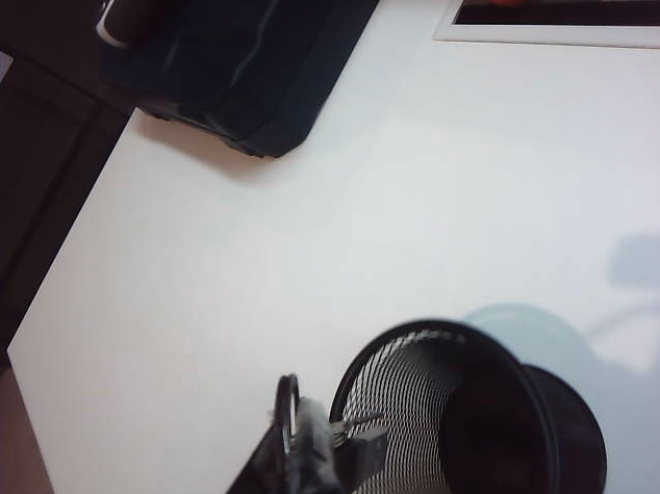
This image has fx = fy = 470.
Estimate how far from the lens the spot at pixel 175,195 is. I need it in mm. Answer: About 563 millimetres.
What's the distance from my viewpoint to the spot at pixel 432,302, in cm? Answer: About 29.9 centimetres.
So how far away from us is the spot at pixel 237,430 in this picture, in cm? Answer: About 36.8 centimetres.
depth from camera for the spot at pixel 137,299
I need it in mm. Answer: About 535 millimetres.
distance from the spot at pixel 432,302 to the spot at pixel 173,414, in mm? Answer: About 266 millimetres.
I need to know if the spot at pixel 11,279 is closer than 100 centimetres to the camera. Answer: No.
